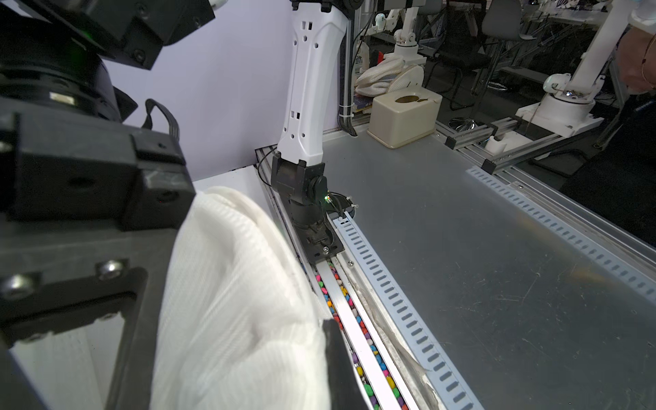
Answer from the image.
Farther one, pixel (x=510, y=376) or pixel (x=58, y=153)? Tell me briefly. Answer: Pixel (x=510, y=376) is the more distant one.
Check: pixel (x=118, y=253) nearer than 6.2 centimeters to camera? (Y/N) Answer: N.
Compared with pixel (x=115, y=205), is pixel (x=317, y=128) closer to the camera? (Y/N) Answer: N.
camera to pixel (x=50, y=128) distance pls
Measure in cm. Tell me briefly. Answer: The depth is 7.0 centimeters.
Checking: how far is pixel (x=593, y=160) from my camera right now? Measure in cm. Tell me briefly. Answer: Roughly 70.1 centimeters.
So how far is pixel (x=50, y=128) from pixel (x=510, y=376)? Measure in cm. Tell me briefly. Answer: roughly 46.5 centimeters
